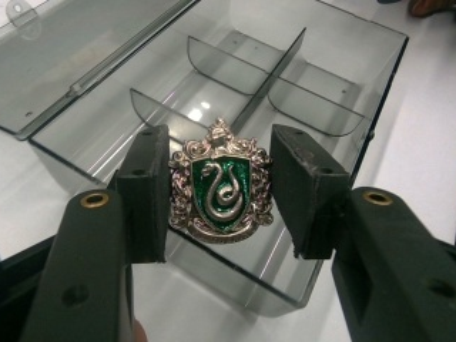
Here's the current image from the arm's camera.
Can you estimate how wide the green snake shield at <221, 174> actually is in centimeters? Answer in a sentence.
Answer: The width across the green snake shield at <221, 174> works out to 1.7 cm.
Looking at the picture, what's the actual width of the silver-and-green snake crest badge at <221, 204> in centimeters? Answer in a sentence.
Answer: To grasp the silver-and-green snake crest badge at <221, 204>, the gripper must open about 3.0 cm.
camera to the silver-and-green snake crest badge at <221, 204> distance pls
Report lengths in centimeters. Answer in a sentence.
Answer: From where the picture was taken, the silver-and-green snake crest badge at <221, 204> is about 9.4 cm away.
